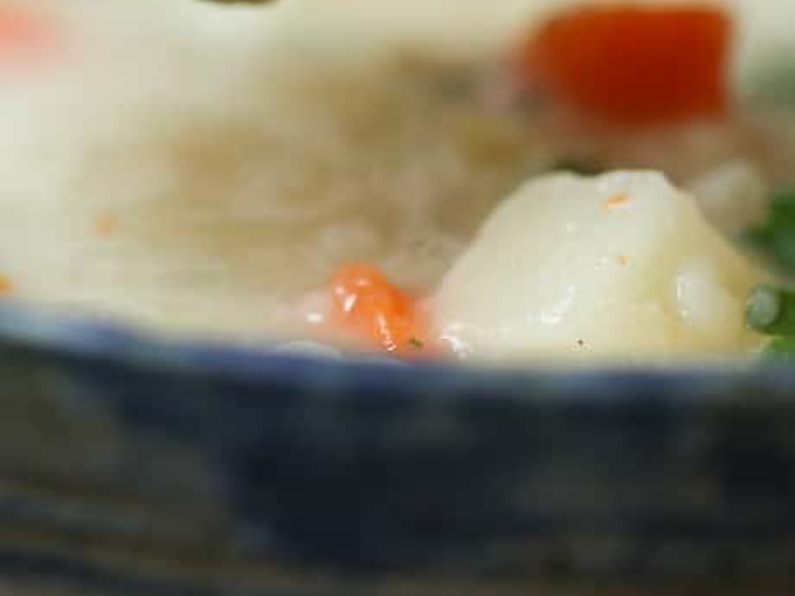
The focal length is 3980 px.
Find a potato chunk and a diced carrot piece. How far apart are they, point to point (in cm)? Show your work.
Potato chunk: at (597, 277), depth: about 25.9 cm
Diced carrot piece: at (633, 61), depth: about 30.3 cm
Offset across the image: about 1.3 cm
Depth offset = 30.3 - 25.9 = 4.4 cm
Straight-line distance = sqrt(offset across the image^2 + depth offset^2) = sqrt(1.3^2 + 4.4^2) = 4.6 cm
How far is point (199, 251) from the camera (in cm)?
28.0
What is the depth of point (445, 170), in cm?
29.3
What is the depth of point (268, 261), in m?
0.278
